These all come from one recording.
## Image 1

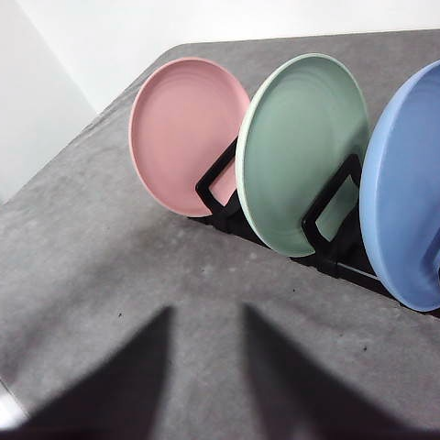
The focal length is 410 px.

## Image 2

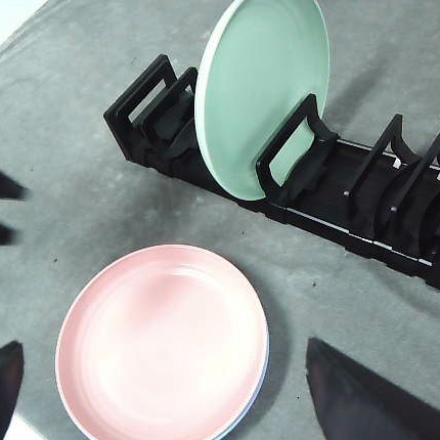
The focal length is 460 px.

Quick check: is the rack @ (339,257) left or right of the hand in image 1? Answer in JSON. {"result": "right"}
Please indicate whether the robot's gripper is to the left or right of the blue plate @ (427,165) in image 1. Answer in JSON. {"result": "left"}
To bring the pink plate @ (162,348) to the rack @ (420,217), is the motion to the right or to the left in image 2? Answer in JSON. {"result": "right"}
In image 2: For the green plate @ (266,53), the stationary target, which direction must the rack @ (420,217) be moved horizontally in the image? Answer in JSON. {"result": "left"}
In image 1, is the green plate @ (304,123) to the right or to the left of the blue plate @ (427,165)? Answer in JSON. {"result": "left"}
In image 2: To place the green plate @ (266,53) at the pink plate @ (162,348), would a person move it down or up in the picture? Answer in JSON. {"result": "down"}
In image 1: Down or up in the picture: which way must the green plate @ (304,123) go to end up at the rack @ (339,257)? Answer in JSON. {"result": "down"}
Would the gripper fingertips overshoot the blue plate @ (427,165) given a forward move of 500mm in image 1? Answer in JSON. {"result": true}
